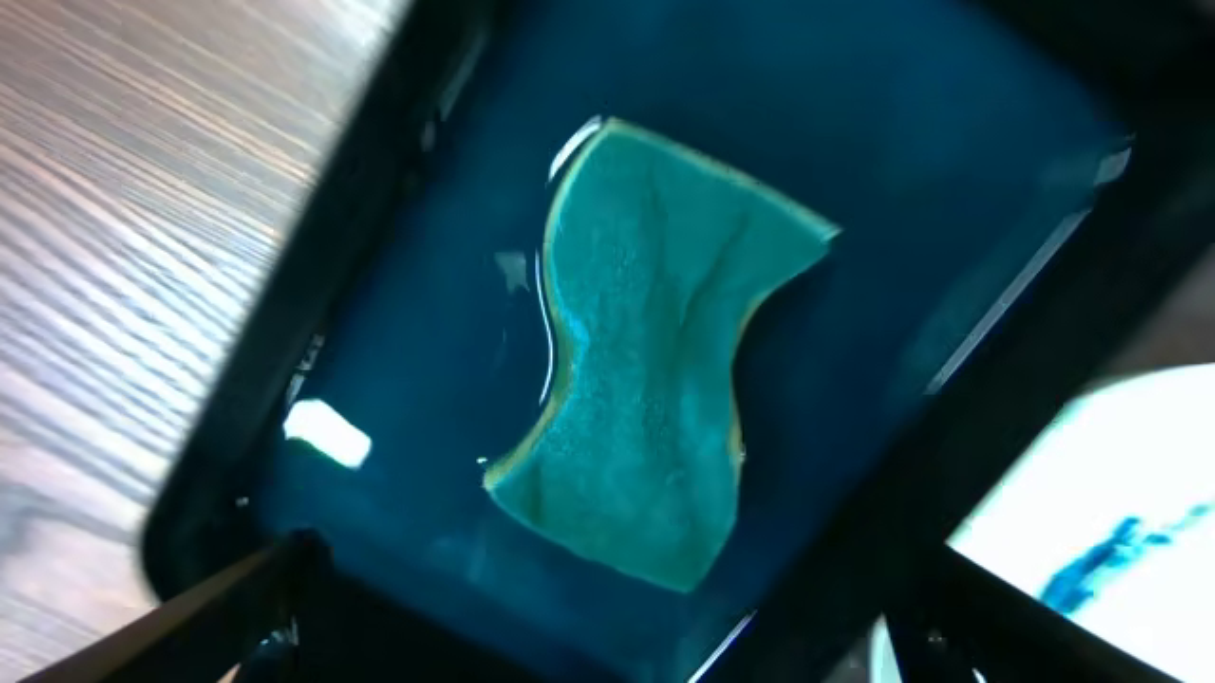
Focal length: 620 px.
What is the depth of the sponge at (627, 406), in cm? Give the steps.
Physical size ~ 11.4 cm
Edge pixels: (576, 554), (713, 162)
Apparent size = sqrt((713 - 576)**2 + (554 - 162)**2) = 415 px
Distance from the camera = focal length * physical size / apparent size = 620 * 11.4 / 415 = 17.0 cm
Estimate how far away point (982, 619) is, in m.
0.068
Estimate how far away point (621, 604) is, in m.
0.216
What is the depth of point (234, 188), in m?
0.187
